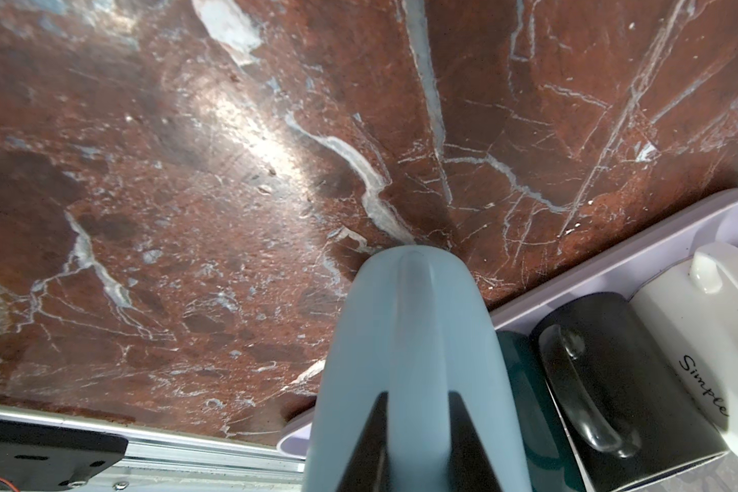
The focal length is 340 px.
Pushed sideways the short way to the frame's border, which border does the handle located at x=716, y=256 hit, right or left?
right
If the wrist turned the camera away from the black mug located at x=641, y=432, would it be turning left or right?
left
Swiping the handle away from the gripper: left or right, from the camera's view?
right
Using screen coordinates where y increases downward, is the dy needed to move a cursor from the black mug to the handle negative or positive?
negative
When the black mug is dragged toward the photo's centre, which side of it leads, left or right?
left
